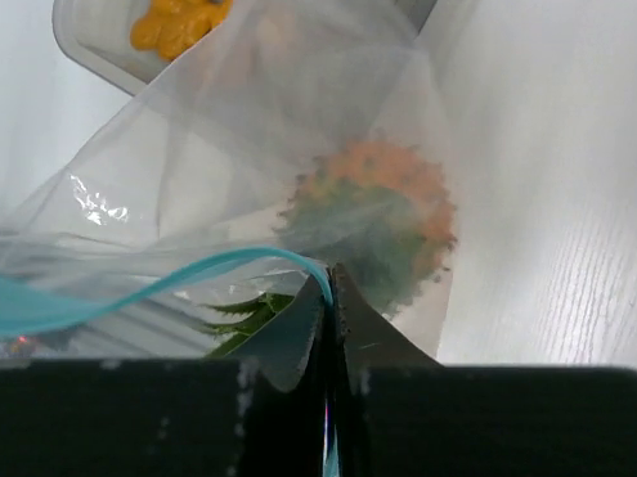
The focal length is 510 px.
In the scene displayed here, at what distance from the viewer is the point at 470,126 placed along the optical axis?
41.4 cm

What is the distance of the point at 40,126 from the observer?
56.4 cm

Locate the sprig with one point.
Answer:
(371,216)

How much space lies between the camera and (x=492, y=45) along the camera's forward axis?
0.405 m

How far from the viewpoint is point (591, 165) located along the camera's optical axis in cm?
38.6

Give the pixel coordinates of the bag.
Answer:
[301, 113]

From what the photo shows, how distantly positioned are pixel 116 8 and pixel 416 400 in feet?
1.799

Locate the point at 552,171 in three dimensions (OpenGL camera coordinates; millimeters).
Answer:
(186, 55, -395)

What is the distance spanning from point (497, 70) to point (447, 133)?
65mm

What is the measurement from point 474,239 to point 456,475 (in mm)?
407

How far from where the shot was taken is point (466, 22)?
41.1 centimetres

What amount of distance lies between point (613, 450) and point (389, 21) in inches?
17.41

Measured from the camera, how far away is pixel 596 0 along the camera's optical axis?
38.0 cm

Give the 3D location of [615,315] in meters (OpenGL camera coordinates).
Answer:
(0.231, -0.060, -0.385)

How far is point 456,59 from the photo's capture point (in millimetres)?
415

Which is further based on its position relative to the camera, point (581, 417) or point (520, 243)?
point (520, 243)

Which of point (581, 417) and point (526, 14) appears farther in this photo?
point (526, 14)

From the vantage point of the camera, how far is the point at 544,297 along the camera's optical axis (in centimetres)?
40.2

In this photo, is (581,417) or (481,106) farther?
(481,106)
